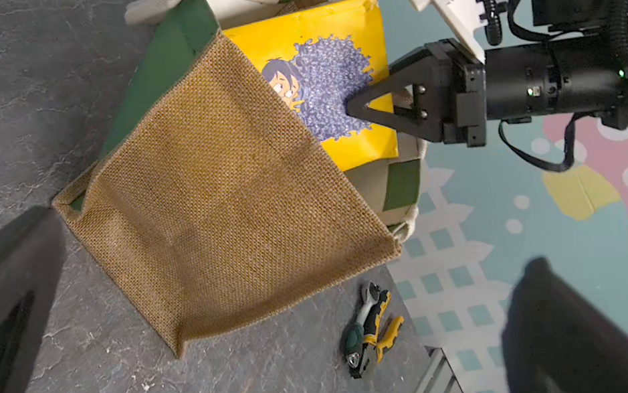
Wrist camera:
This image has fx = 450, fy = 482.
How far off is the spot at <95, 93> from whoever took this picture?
17.6 inches.

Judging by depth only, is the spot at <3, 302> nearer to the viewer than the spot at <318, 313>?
Yep.

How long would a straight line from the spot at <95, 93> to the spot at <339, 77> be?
Best guess: 10.5 inches.

